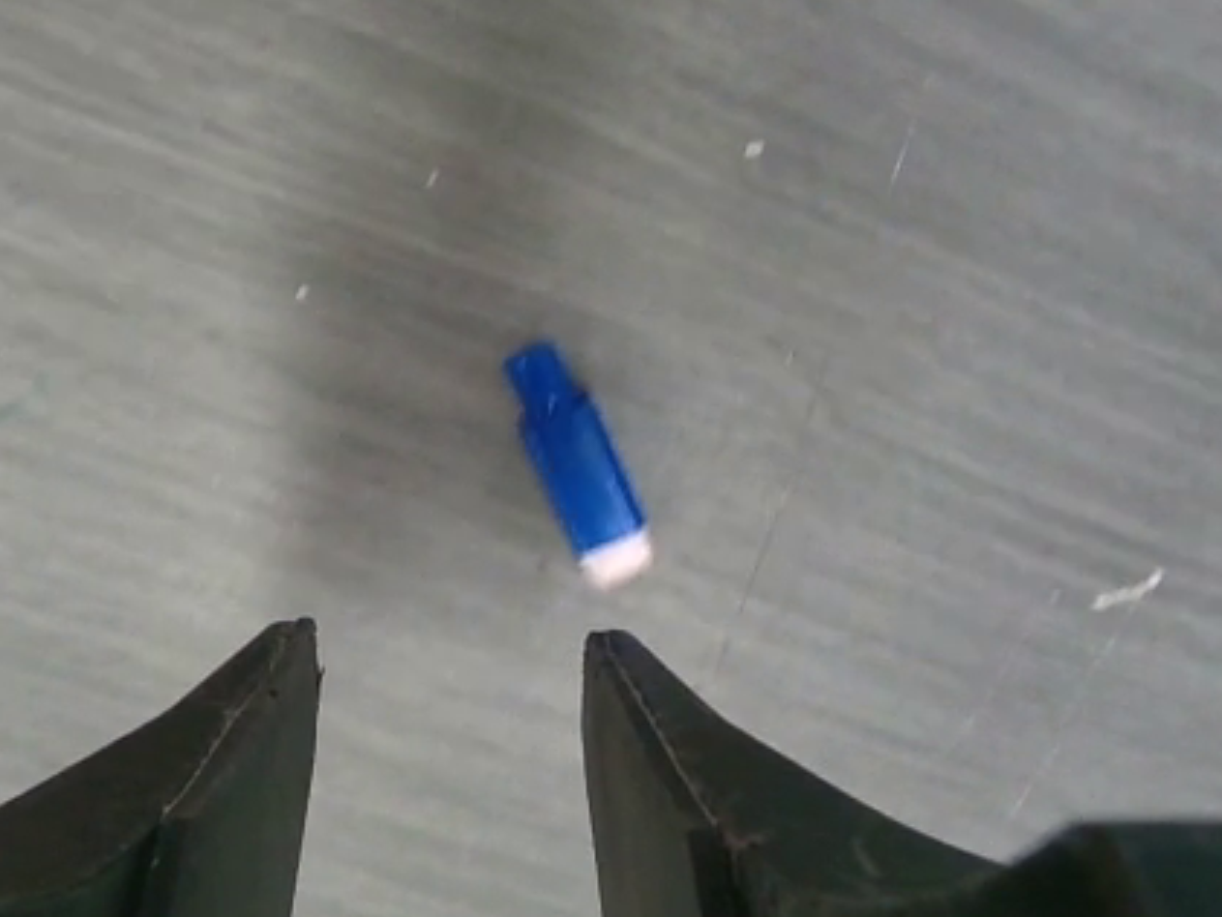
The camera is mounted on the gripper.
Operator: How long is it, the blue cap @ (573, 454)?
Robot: ~3.4 centimeters.
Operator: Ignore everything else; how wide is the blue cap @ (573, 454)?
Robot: ~1.3 centimeters.
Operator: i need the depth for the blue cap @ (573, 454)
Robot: ~17.9 centimeters.
